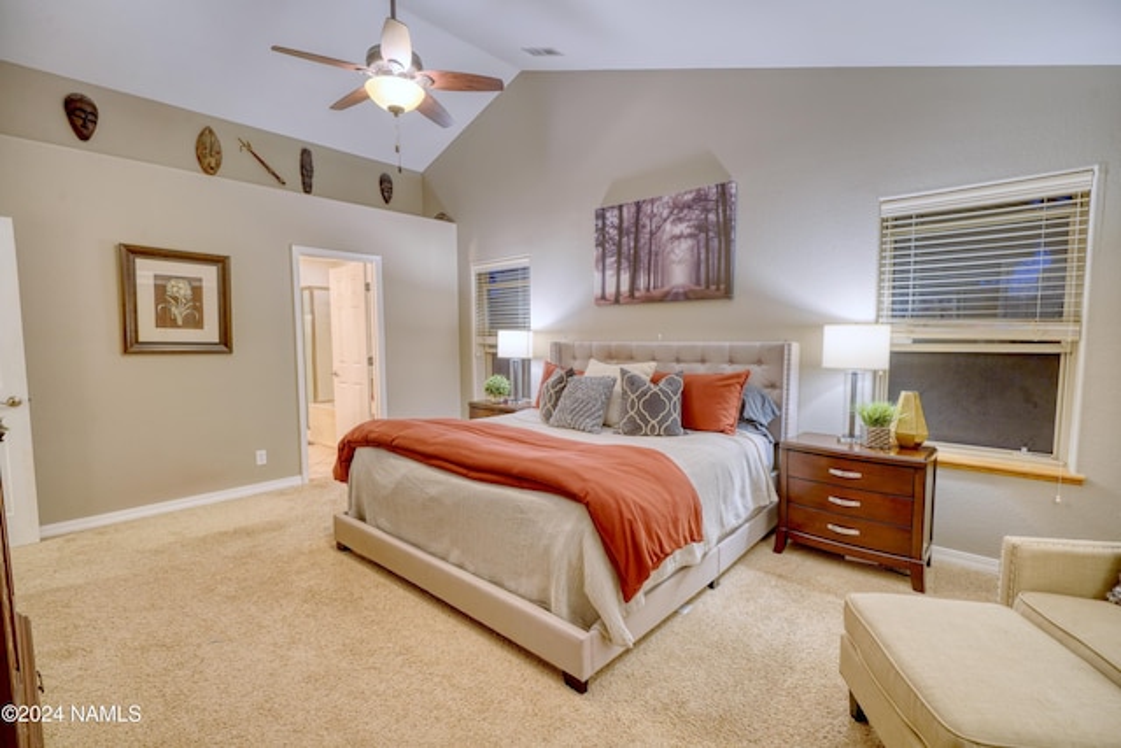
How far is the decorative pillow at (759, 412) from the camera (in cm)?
325.6
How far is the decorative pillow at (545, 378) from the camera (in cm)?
420.5
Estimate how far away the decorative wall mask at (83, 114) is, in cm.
369.1
